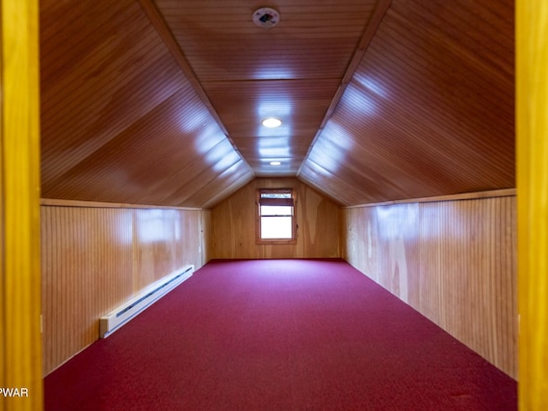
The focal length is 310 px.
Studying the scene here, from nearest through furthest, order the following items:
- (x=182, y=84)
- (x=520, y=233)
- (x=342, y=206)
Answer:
1. (x=520, y=233)
2. (x=182, y=84)
3. (x=342, y=206)

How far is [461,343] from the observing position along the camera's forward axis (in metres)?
2.67

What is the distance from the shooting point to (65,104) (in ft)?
4.98

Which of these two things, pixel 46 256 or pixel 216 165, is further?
pixel 216 165

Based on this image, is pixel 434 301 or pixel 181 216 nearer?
pixel 434 301

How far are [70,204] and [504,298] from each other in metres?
3.28

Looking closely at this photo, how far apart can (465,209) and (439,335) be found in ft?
3.89

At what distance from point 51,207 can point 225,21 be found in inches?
71.5

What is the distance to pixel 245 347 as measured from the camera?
8.51ft

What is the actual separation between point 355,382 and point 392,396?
0.78 feet

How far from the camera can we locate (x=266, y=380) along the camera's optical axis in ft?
6.85

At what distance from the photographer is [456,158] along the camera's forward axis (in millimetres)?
2173

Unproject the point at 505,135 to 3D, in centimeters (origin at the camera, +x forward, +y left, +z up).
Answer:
(165, -121, 37)

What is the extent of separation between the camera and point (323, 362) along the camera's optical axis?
235cm

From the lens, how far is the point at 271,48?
173 centimetres

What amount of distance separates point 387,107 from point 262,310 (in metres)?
2.59

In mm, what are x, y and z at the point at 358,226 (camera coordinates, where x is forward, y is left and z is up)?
(6054, -1650, -414)

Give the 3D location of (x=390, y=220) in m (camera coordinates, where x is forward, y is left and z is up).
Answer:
(4.36, -1.63, -0.22)

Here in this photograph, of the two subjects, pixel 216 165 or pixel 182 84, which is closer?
pixel 182 84

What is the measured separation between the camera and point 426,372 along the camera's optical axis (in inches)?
86.7

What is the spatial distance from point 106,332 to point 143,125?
197 centimetres

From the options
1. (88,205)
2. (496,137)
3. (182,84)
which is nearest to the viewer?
(496,137)

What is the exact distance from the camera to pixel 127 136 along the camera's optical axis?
2.19 meters
